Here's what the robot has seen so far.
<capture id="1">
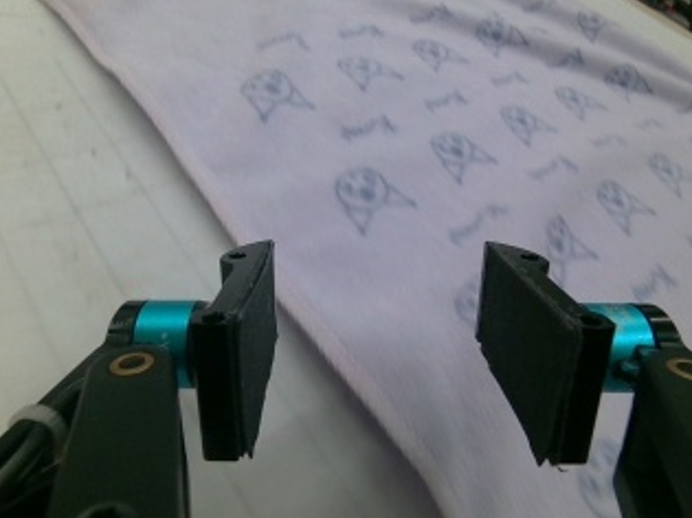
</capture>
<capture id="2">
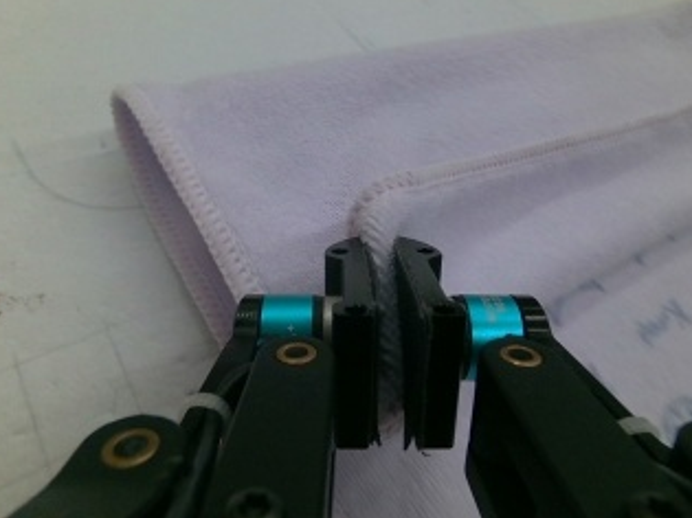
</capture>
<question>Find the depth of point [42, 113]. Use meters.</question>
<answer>Approximately 0.146 m.</answer>
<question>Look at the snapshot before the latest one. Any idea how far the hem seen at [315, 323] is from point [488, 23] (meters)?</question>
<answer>Approximately 0.257 m.</answer>
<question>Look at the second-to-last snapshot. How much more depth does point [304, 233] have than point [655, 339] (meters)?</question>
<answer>Approximately 0.074 m.</answer>
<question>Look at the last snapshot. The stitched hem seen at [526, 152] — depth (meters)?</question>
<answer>Approximately 0.189 m.</answer>
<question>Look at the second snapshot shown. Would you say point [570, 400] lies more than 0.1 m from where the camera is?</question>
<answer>No.</answer>
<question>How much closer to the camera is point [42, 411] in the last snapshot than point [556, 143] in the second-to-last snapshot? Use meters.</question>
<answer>0.131 m.</answer>
